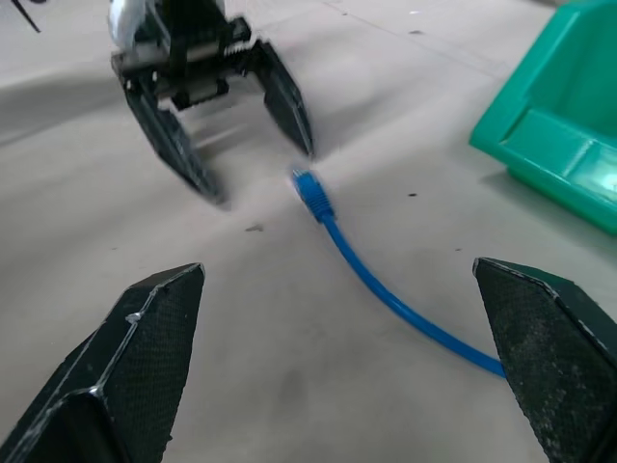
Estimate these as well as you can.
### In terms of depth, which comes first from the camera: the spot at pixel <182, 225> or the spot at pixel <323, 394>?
The spot at pixel <323, 394>

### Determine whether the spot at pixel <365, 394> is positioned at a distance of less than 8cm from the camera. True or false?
False

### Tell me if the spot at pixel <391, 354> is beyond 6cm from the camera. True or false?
True

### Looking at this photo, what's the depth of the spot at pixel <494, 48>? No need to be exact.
30cm

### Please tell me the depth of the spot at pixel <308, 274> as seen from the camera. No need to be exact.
17cm

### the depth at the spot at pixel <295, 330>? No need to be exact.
15cm

